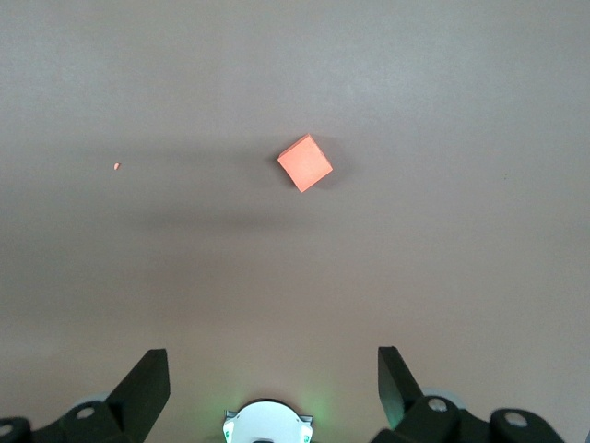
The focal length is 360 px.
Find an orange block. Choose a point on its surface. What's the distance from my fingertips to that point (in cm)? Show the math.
Where the fingertips would meet: pixel (273, 352), depth ≈ 16.4 cm
Orange block: pixel (304, 161), depth ≈ 54.0 cm
Ahead = object depth − fingertip depth = 54.0 − 16.4 = 37.6 cm
Right of the fingertips ≈ 2.2 cm
Down from the fingertips ≈ -15.3 cm
Distance = √(ahead² + right² + down²) = √(37.6² + 2.2² + (-15.3)²) = 40.7 cm
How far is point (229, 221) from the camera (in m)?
0.630
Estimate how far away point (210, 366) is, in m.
0.723
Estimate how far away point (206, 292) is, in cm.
67.2
